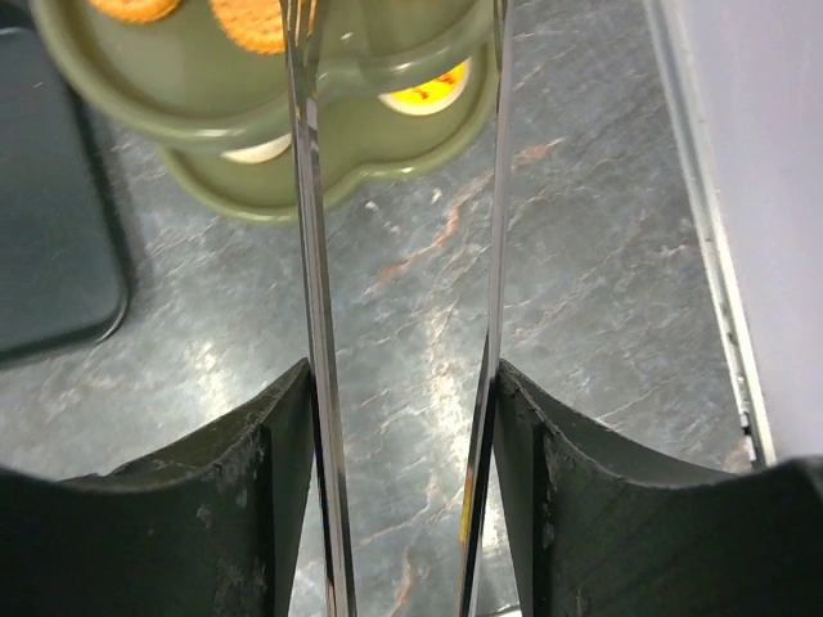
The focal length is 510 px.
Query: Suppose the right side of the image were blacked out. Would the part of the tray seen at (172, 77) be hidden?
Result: no
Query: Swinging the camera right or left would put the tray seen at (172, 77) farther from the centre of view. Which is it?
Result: right
